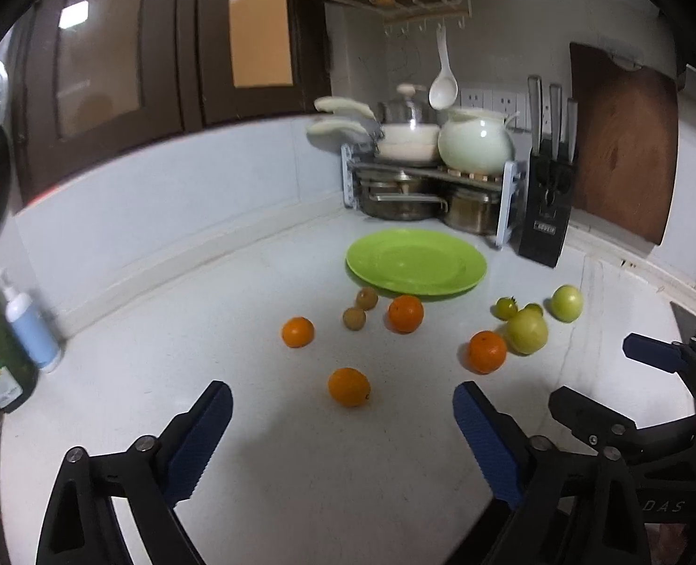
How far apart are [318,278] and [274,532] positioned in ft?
1.128

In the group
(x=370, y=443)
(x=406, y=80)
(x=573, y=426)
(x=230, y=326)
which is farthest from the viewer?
(x=406, y=80)

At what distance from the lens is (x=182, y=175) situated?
1.428 ft

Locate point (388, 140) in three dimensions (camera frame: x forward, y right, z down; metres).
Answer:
(0.573, 0.088, -0.312)

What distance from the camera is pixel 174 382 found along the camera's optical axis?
0.862 feet

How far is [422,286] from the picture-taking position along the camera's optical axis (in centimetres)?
38.6

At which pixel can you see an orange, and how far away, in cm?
(406, 313), 30.4 cm

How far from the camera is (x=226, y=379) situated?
26.8cm

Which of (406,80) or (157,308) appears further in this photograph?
(406,80)

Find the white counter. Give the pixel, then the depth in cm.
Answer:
(299,477), 18.1 cm

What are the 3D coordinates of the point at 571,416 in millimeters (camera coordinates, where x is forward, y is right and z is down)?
(94, 107, 61)

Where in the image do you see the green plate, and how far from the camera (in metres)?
(416,261), 0.456 metres

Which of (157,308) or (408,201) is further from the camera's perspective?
(408,201)

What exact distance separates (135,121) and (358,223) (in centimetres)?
52.8

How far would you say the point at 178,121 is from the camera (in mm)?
434

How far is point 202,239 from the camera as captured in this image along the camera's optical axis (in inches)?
19.70

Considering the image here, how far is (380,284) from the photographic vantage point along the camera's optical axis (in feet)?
1.230

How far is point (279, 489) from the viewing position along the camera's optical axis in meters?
0.171

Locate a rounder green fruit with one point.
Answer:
(567,303)

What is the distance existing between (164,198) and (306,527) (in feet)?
1.716

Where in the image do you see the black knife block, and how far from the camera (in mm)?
(545,205), 407 mm

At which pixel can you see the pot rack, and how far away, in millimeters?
(509,196), 430 millimeters

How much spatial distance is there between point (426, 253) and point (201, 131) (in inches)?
19.91
